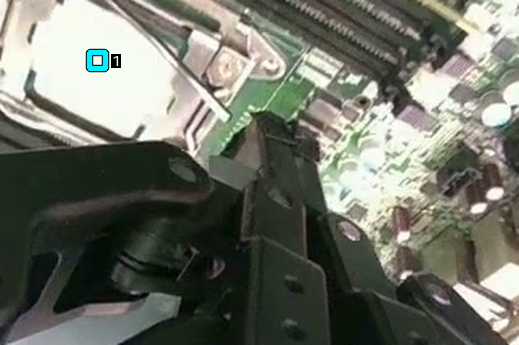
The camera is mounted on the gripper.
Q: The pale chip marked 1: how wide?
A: 4.8 cm
